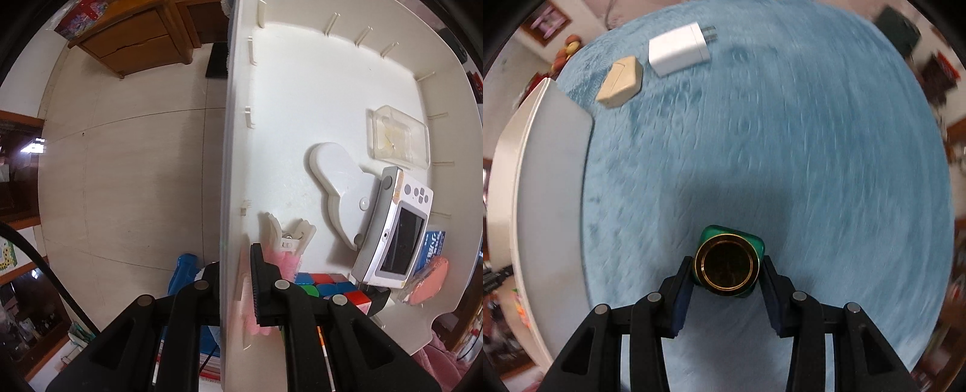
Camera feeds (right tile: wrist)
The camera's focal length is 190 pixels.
- the gold cap located at (727, 262)/the beige block located at (620, 81) closer to camera: the gold cap
- distance between the gold cap located at (727, 262) and the beige block located at (620, 81): 197 millimetres
- gripper opening for the gold cap located at (727, 262): 34 millimetres
